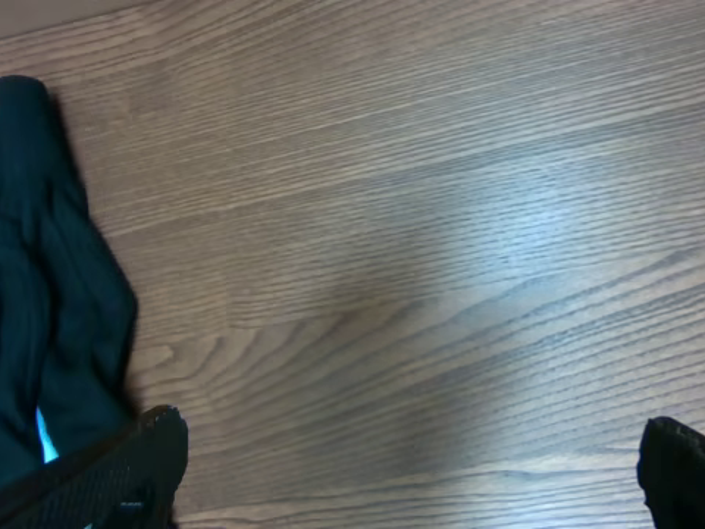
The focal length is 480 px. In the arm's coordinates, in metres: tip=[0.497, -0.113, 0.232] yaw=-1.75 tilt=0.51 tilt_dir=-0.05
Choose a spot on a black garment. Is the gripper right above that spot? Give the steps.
Black garment: pixel (40, 303)
Going straight down, the gripper lands at: (438, 330)
Offset right in the image ≈ -0.265 m
Offset up in the image ≈ 0.015 m
Image right, in the arm's axes = (cos(yaw), sin(yaw)) = (cos(-1.75), sin(-1.75)) = (-0.178, -0.984)
Image up, in the arm's axes = (-sin(yaw), cos(yaw)) = (0.984, -0.178)
Move = offset right × image right + offset up × image up = -0.265 × (-0.178, -0.984) + 0.015 × (0.984, -0.178) = (0.062, 0.258) m
New position = tip + move = (0.497, -0.113) + (0.062, 0.258) = (0.559, 0.145) m
Length of the move = √(0.062² + 0.258²) = 0.265 m
Lined up (within 0.02 m)? 0.265 ≥ 0.02, so no
